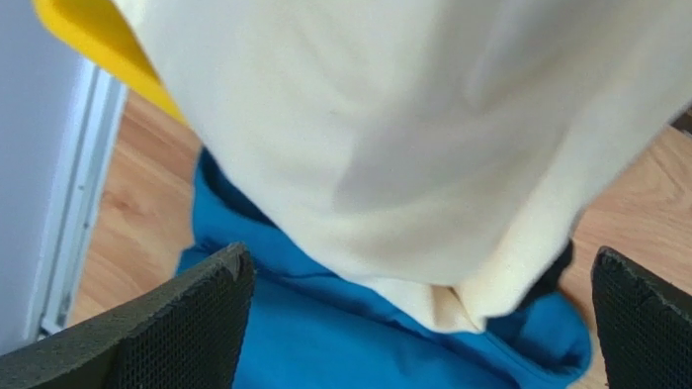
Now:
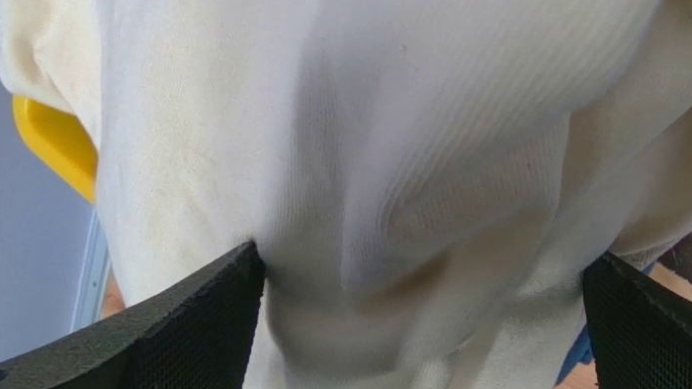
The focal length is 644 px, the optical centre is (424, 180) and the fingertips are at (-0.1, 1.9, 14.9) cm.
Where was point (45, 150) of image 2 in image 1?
[65, 30]
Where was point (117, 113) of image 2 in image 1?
out of view
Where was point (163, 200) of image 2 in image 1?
[274, 37]
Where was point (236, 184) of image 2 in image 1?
[354, 20]
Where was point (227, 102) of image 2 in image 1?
out of view
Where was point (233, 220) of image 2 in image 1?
[346, 55]
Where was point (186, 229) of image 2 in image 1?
[295, 64]
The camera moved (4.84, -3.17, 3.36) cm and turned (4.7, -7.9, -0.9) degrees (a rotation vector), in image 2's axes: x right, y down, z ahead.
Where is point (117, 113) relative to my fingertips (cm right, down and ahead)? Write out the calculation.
In image 1: out of view, so can't triangulate
Estimated depth ≈ 16.3 cm
Right of the camera = (x - centre x) × depth / focal length = (117 - 424) × 16.3 / 644 = -7.8 cm
Down from the camera = (y - centre y) × depth / focal length = (113 - 180) × 16.3 / 644 = -1.7 cm
From the fingertips = (right, down, depth) - fingertips = (-7.8, -1.7, 16.3) - (-0.1, 1.9, 14.9) = (-7.7, -3.6, 1.4) cm
Would closing now pinch that exact spot? no
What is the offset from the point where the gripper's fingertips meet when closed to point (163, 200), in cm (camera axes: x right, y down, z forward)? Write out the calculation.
In image 1: (274, 37)
Lens distortion: small
Without the rotation = (274, 37) rotated by (-4.7, 7.9, 0.9) degrees = (369, 93)
Shift in x = 369 - 163 = 206 px
Pixels from centre = 369 - 424 = -55 px
Depth = (focal length × move right - pixels from centre × move ahead) / shift = (644 × 4.84 - (-55) × 3.36) / 206 = (3116.96 - (-184.8)) / 206 = 3301.76 / 206 = 16.0 cm
Right of the camera = (x - centre x) × depth / focal length = (163 - 424) × 16.0 / 644 = -6.5 cm
Down from the camera = (y - centre y) × depth / focal length = (200 - 180) × 16.0 / 644 = 0.5 cm
From the fingertips = (right, down, depth) - fingertips = (-6.5, 0.5, 16.0) - (-0.1, 1.9, 14.9) = (-6.4, -1.4, 1.1) cm
Would closing now pinch that exact spot? no
